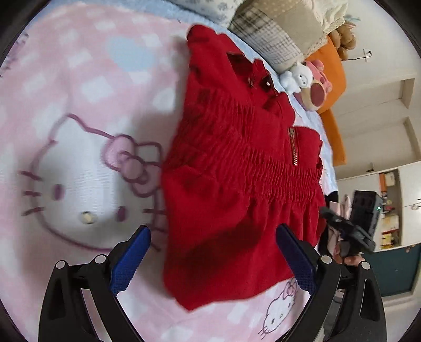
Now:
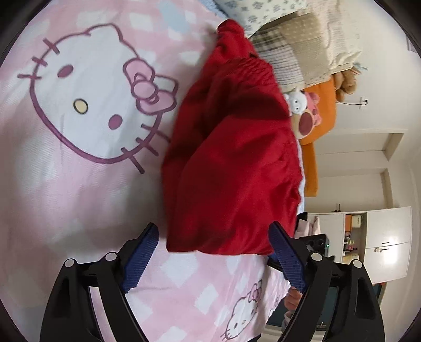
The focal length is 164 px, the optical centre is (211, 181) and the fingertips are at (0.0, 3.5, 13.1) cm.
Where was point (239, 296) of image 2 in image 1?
[271, 299]
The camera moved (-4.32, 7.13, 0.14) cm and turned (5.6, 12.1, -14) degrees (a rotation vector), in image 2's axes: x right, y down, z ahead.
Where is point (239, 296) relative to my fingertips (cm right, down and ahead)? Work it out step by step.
Same point in image 1: (271, 299)
Lens distortion: too large to triangulate
Estimated depth ≈ 23.0 cm
Right of the camera ≈ 4.9 cm
Down from the camera ≈ 20.1 cm
Offset = (right, down, depth) - fingertips = (4.9, 20.1, 23.0) - (0.0, 3.5, 13.1) = (4.9, 16.6, 9.9) cm
Between the fingers? no
